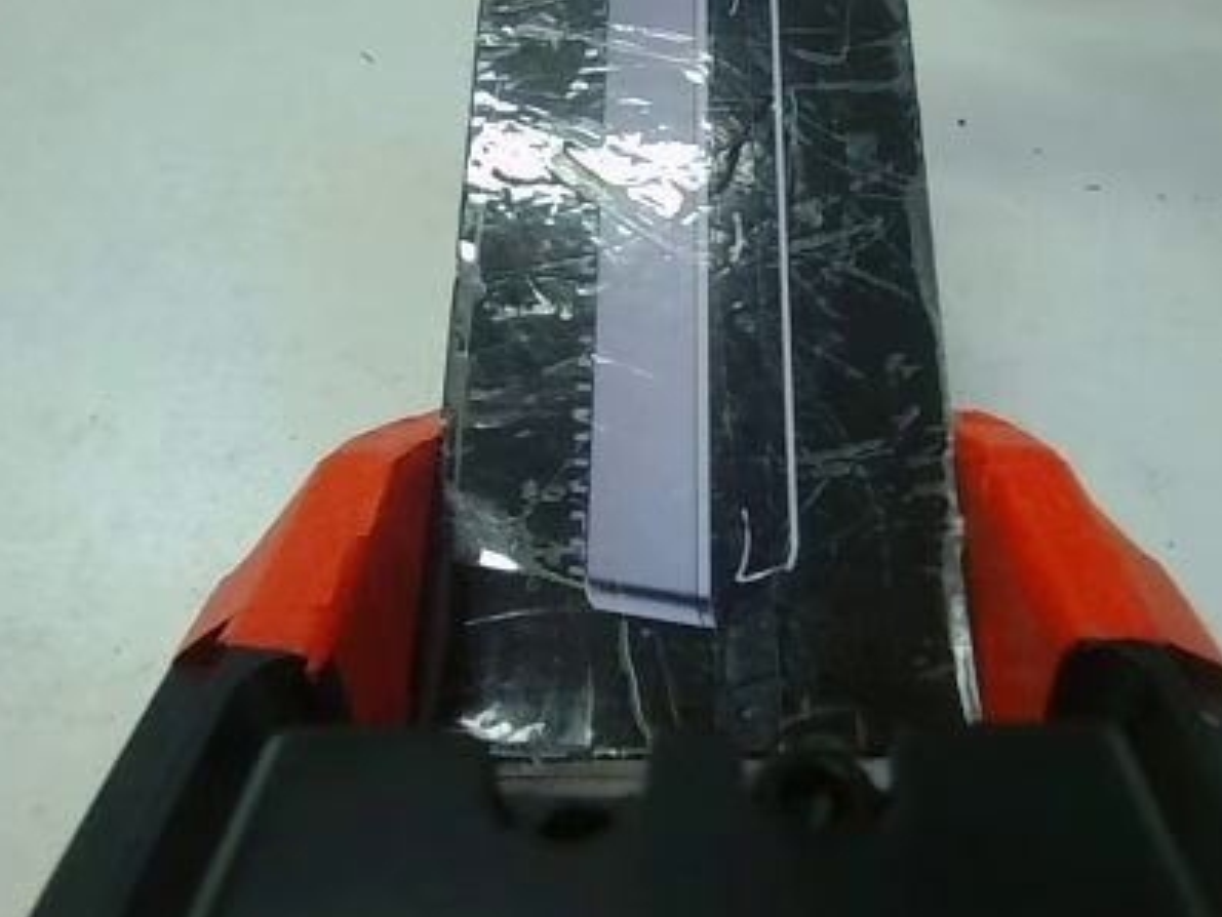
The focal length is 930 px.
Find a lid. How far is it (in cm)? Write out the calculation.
Location: (691, 303)
Edge pixels: (449, 320), (938, 310)
Span in the image = √((938 - 449)² + (320 - 310)²) = 489 px
True span ≈ 6.2 cm
Depth = focal length × true span / span in the image = 930 × 6.2 / 489 = 11.8 cm
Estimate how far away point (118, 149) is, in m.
0.153
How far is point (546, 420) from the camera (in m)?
0.113
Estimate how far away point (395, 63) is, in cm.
17.7
